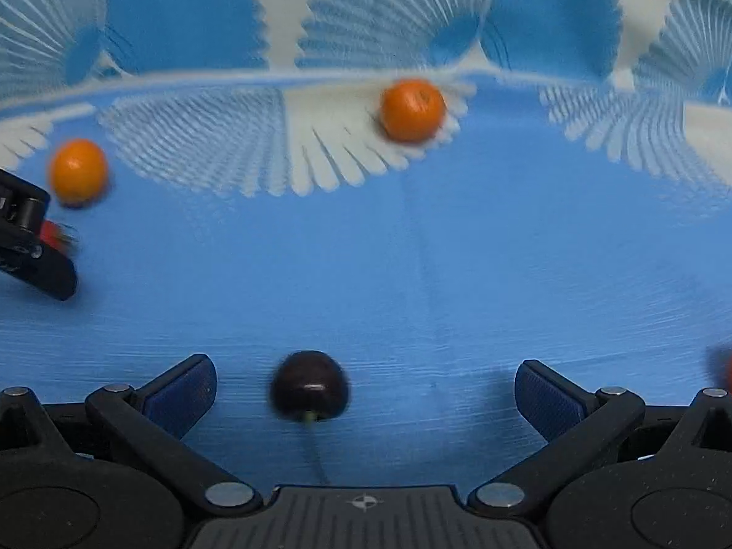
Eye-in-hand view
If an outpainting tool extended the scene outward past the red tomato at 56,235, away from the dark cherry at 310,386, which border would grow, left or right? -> left
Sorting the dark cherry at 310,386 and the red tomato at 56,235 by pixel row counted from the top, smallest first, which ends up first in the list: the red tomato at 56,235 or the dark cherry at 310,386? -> the red tomato
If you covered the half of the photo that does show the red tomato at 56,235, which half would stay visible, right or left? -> right
